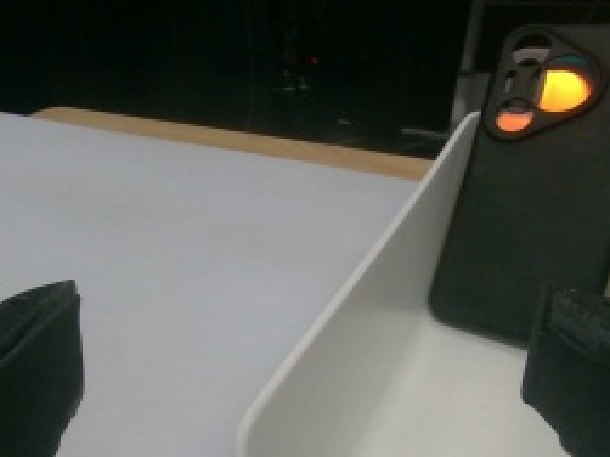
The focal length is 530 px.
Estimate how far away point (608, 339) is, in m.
0.07
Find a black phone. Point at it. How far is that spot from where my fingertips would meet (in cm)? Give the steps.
Where the fingertips would meet: pixel (290, 311), depth ≈ 11.2 cm
Black phone: pixel (548, 183), depth ≈ 26.5 cm
Ahead = object depth - fingertip depth = 26.5 - 11.2 = 15.3 cm
Right of the fingertips ≈ 14.2 cm
Down from the fingertips ≈ -5.6 cm
Distance = sqrt(ahead^2 + right^2 + down^2) = sqrt(15.3^2 + 14.2^2 + (-5.6)^2) = 21.6 cm
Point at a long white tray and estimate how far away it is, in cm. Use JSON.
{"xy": [343, 343], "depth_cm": 17.5}
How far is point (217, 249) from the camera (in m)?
0.37
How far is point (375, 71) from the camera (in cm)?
182.2
